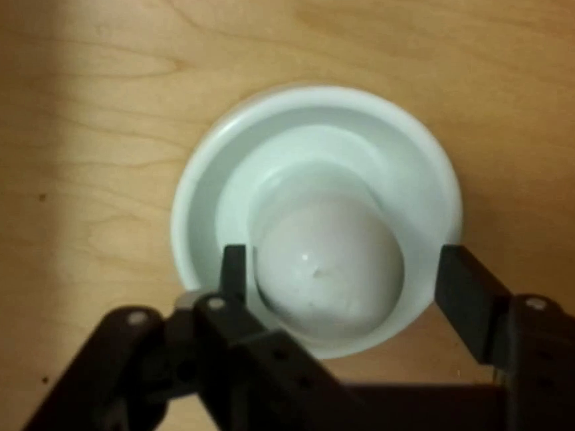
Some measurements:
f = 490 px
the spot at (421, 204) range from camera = 0.173 metres
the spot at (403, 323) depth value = 0.179 metres
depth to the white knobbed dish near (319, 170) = 0.169 metres
